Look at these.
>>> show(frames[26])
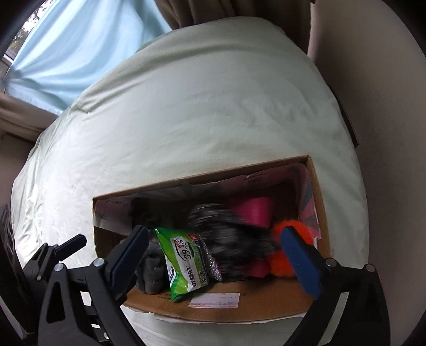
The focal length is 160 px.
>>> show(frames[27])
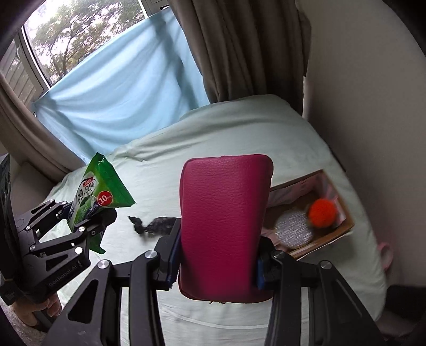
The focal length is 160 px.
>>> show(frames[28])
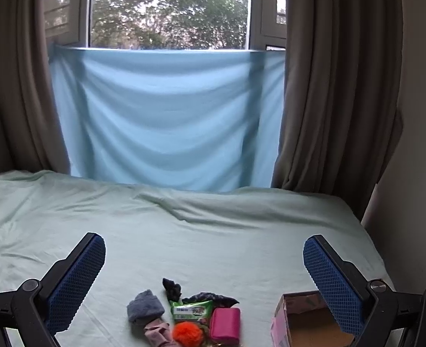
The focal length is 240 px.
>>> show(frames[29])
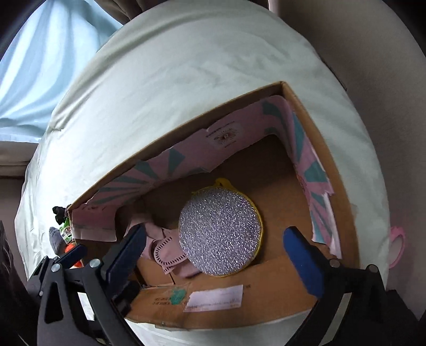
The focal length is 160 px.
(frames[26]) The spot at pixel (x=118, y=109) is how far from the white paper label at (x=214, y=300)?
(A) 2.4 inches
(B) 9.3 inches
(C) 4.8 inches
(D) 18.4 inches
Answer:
D
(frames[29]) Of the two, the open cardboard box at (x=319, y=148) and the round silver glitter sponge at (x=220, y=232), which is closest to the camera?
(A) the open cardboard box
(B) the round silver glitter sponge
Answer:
A
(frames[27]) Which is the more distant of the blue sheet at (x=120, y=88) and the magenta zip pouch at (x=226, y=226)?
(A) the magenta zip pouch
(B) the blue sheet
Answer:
B
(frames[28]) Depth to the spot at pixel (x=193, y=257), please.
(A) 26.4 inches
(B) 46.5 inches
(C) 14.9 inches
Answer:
A
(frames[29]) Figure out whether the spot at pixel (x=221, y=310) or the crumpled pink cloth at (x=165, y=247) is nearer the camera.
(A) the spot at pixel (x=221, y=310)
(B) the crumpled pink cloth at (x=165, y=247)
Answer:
A
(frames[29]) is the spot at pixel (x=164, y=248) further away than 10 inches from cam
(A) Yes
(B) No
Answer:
B
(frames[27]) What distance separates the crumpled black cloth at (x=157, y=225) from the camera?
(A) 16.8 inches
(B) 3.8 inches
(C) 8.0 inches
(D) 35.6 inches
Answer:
A
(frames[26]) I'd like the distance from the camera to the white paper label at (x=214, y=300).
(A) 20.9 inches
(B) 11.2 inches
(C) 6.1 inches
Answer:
C
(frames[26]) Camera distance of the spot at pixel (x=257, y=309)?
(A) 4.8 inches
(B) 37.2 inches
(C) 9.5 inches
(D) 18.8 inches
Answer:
A
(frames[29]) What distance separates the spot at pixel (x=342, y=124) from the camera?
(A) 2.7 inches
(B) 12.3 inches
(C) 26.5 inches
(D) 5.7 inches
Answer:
D
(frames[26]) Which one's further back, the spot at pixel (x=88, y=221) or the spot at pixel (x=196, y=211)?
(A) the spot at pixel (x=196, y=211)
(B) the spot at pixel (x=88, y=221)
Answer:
B
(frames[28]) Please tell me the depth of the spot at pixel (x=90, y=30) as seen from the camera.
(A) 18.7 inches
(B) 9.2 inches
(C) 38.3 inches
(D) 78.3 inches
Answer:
C
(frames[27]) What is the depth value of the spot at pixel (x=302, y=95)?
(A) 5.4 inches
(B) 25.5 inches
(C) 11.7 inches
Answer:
B
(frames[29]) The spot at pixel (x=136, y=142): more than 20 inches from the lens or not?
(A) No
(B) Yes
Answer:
A
